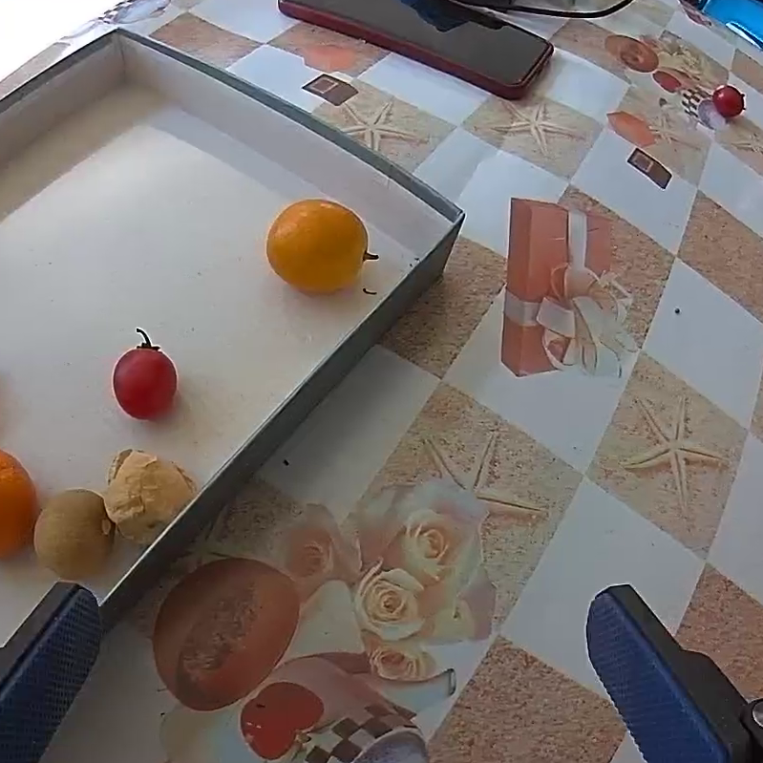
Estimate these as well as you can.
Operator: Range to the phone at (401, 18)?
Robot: Roughly 0.289 m from the viewpoint.
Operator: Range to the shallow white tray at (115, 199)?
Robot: Roughly 0.231 m from the viewpoint.
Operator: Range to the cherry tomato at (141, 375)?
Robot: Roughly 0.182 m from the viewpoint.
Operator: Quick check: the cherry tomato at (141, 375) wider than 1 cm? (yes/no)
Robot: Yes.
